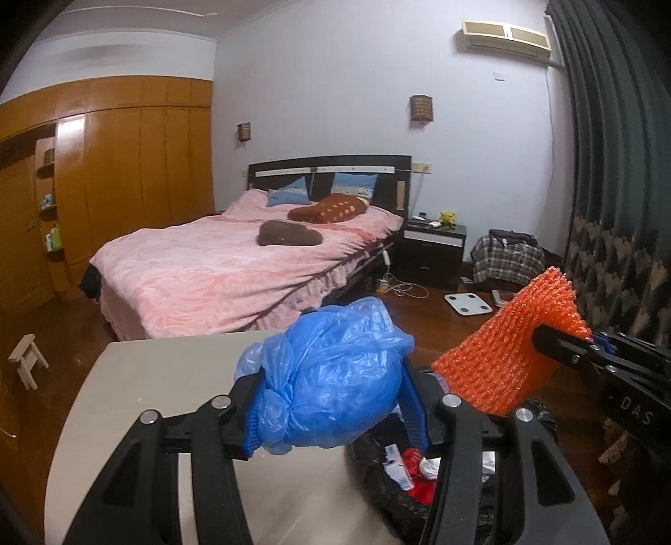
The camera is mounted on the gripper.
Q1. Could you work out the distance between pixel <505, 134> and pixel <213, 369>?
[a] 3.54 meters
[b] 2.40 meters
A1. [b]

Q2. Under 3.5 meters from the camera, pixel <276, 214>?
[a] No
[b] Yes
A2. [b]

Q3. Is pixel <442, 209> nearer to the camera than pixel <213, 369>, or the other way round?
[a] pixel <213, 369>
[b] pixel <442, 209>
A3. [a]

